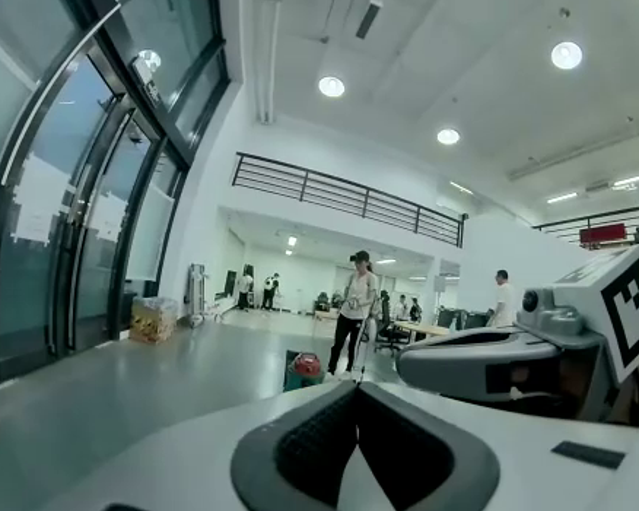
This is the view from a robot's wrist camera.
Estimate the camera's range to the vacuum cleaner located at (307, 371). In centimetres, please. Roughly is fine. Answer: 165cm.
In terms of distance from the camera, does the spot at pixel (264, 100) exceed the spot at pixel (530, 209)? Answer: No.
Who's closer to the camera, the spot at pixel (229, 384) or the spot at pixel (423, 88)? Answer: The spot at pixel (229, 384).
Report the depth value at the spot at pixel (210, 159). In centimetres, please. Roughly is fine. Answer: 355cm.
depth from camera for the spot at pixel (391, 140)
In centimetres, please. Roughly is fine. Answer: 541cm.
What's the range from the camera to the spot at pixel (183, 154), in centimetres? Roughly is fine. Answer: 301cm.
